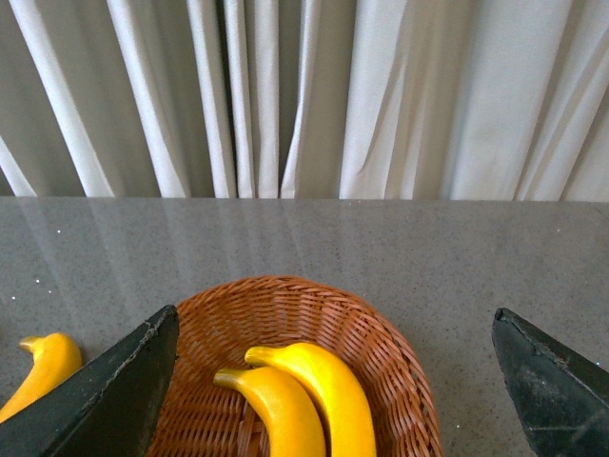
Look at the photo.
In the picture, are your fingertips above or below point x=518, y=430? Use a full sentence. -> In the picture, the fingertips are above point x=518, y=430.
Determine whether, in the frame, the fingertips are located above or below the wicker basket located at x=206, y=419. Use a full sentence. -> In the frame, the fingertips are above the wicker basket located at x=206, y=419.
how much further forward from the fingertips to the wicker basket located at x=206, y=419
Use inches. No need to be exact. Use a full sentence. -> The remaining forward travel before the fingers are even with the wicker basket located at x=206, y=419 is 4in.
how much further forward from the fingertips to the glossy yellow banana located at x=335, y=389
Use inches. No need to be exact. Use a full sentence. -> The remaining forward travel before the fingers are even with the glossy yellow banana located at x=335, y=389 is 4in.
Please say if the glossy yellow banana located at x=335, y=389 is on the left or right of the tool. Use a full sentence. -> The lateral correction needed for the glossy yellow banana located at x=335, y=389 is to the right.
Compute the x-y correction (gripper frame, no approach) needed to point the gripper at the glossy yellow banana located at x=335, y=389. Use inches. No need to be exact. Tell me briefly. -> Go 1in to the right and 7in down.
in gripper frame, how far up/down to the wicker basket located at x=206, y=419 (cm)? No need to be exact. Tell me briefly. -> Shift 21cm down.
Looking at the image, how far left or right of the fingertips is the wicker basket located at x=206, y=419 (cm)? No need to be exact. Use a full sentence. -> The horizontal offset in the image from the tool tip to the wicker basket located at x=206, y=419 is 9cm to the left.
